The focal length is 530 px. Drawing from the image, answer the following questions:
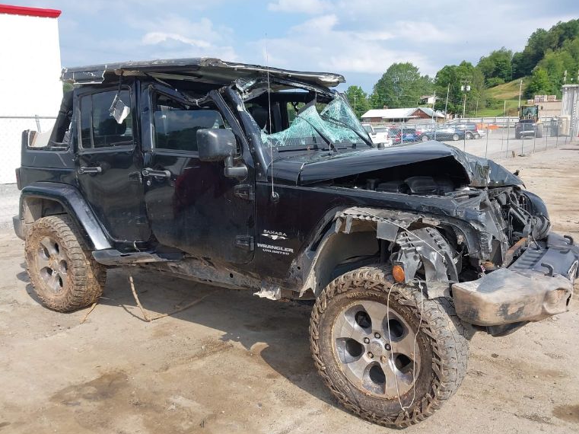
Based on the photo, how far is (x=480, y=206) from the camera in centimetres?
361

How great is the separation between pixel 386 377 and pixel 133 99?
126 inches

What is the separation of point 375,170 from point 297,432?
1.78m

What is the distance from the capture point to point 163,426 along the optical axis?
3445 millimetres

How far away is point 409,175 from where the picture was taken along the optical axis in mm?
3728

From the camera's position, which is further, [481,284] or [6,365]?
[6,365]

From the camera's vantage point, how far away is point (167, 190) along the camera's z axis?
4457 millimetres

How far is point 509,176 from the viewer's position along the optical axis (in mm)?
4287

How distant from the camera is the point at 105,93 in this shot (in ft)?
16.5

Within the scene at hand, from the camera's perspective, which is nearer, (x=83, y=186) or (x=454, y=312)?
(x=454, y=312)

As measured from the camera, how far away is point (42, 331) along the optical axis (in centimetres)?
506

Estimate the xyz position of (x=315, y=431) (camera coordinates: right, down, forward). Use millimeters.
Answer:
(165, 1366, 3347)

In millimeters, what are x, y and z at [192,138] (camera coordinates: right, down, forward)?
(-801, -647, 4401)

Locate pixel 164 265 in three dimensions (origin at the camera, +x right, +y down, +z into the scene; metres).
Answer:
(-1.15, 0.45, 4.88)

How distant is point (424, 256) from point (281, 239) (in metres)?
1.12

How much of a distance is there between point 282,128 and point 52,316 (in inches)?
121

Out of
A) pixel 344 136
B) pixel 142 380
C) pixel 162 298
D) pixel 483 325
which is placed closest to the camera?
pixel 483 325

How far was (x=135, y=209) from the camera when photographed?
15.8 feet

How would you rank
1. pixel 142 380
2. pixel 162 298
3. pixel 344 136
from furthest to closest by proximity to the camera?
pixel 162 298 → pixel 344 136 → pixel 142 380

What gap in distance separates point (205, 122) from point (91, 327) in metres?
2.36

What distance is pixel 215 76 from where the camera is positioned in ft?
13.9

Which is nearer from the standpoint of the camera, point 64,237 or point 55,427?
point 55,427

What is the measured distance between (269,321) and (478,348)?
6.35 feet
